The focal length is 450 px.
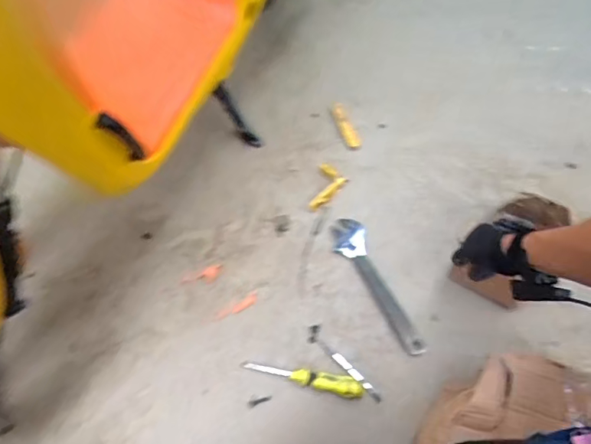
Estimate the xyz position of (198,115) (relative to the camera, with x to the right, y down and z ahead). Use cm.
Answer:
(-22.5, -24.7, 104.5)

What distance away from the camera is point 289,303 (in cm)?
84.0

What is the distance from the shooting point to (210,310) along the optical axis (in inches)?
32.69

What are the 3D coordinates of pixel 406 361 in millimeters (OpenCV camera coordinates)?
(189, 239, 769)

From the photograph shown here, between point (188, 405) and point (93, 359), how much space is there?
0.645 feet

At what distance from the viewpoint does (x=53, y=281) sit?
2.830ft

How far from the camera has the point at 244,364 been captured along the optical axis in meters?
0.770

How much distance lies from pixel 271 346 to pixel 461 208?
494 mm

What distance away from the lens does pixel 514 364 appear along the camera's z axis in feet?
1.888

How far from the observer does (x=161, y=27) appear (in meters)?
1.068

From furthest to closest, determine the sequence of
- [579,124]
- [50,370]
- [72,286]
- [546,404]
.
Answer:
[579,124], [72,286], [50,370], [546,404]

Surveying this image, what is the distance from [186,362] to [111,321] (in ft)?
0.550

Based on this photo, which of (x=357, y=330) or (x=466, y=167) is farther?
(x=466, y=167)

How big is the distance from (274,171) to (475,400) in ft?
2.072

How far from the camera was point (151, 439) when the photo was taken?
70.5 centimetres

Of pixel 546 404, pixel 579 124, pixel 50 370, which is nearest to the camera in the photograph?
pixel 546 404

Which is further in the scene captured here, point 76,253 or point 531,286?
point 76,253

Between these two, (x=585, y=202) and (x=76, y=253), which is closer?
(x=76, y=253)

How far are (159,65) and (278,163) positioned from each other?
0.422 metres

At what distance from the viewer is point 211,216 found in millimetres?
978

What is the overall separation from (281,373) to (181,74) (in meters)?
0.759

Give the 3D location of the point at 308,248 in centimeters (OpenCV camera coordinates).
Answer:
(2.6, 5.3, 90.7)

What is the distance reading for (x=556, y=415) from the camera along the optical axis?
54.4cm
